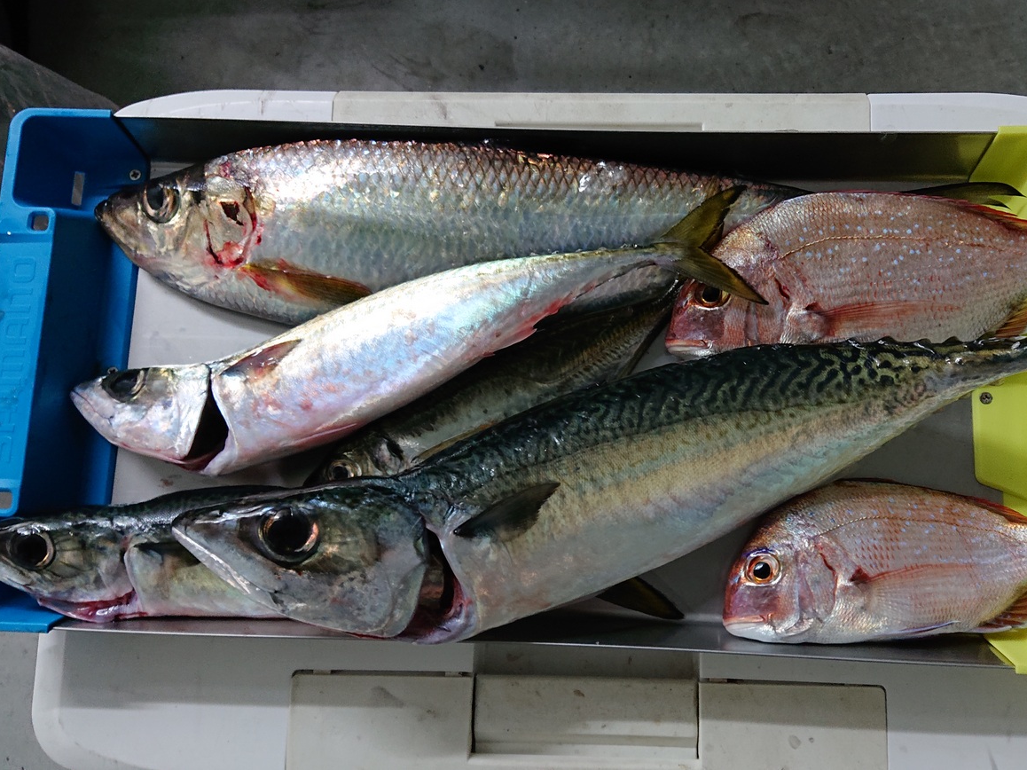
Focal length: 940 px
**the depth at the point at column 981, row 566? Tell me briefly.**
Depth: 36.5 centimetres.

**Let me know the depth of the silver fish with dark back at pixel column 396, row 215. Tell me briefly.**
Depth: 39.0 centimetres.

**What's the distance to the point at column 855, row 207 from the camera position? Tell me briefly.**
It's roughly 39.0 centimetres from the lens.

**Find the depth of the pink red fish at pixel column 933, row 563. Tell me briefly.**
Its depth is about 36.6 centimetres.

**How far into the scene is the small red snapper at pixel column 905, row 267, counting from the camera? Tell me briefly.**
Looks like 38.4 centimetres.

